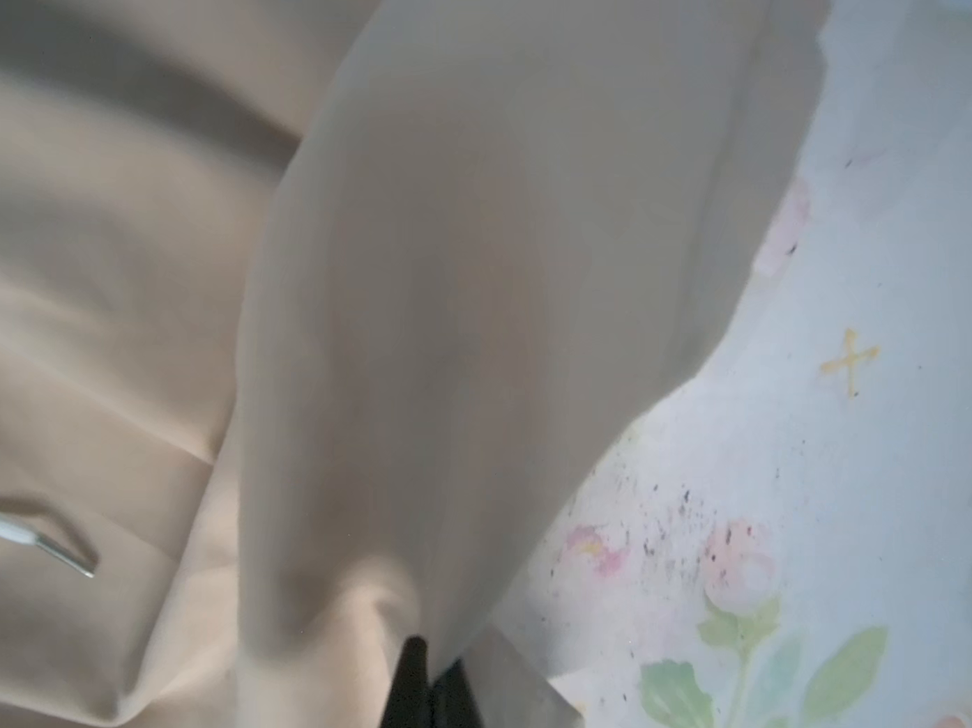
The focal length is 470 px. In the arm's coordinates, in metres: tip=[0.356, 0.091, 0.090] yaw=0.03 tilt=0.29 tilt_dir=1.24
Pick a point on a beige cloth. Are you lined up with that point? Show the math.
Beige cloth: pixel (25, 129)
Going straight down, the gripper lands at: (395, 499)
Gap right in the picture ≈ -0.099 m
Gap up in the picture ≈ 0.107 m
Picture right, in the arm's axes = (cos(yaw), sin(yaw)) = (cos(0.03), sin(0.03)) = (1.000, 0.030)
Picture up, in the arm's axes = (-sin(yaw), cos(yaw)) = (-0.030, 1.000)
Move = gap right · picture right + gap up · picture up = -0.099 · (1.000, 0.030) + 0.107 · (-0.030, 1.000) = (-0.102, 0.104) m
Goal = tip + move = (0.356, 0.091) + (-0.102, 0.104) = (0.254, 0.195) m
Length of the move = √((-0.102)² + 0.104²) = 0.146 m
Lined up (within 0.02 m)? 0.146 ≥ 0.02, so no
